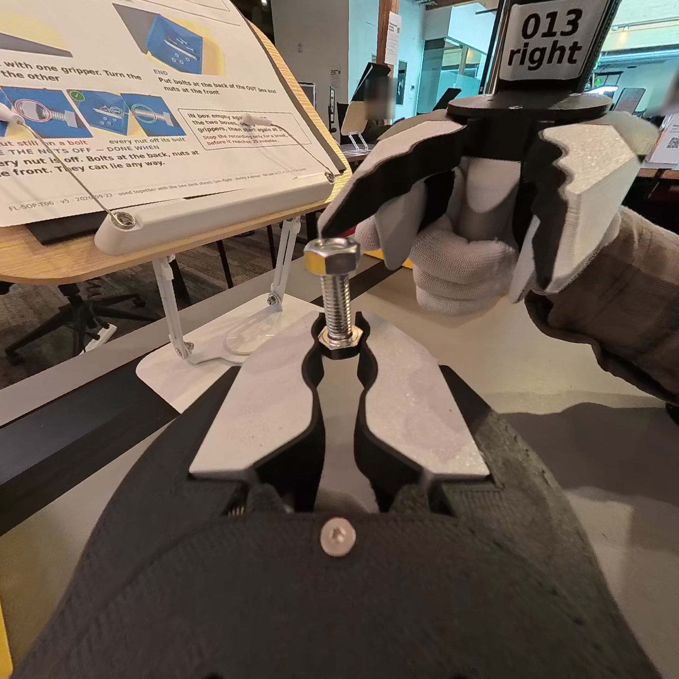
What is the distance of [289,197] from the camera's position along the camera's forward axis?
9.98 inches

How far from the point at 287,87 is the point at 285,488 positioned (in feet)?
1.339

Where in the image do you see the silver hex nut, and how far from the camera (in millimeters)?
(332, 254), 89 millimeters

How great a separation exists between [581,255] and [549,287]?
0.036ft

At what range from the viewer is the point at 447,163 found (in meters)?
0.134

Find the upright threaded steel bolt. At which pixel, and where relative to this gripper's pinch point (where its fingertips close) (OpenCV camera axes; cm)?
(335,312), offset (-0.2, 0.1, -3.9)

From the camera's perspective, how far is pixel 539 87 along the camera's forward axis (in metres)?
0.154

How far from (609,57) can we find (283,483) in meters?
7.870

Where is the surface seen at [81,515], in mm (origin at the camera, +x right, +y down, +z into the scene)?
(-187, 127, 206)

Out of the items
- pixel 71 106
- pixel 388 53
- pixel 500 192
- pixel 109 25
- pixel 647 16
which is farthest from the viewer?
pixel 647 16

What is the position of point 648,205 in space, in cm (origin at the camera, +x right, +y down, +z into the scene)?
(152.9, -66.0, 140.8)

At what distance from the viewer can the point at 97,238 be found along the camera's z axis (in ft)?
0.560

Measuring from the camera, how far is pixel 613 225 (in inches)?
5.60

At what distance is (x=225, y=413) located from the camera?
0.077 metres

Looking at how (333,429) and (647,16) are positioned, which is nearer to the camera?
(333,429)

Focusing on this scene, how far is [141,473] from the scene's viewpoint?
0.063 m

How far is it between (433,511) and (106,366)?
39.5 centimetres

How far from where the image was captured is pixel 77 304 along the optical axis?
1.425 m

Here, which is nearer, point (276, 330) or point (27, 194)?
point (27, 194)
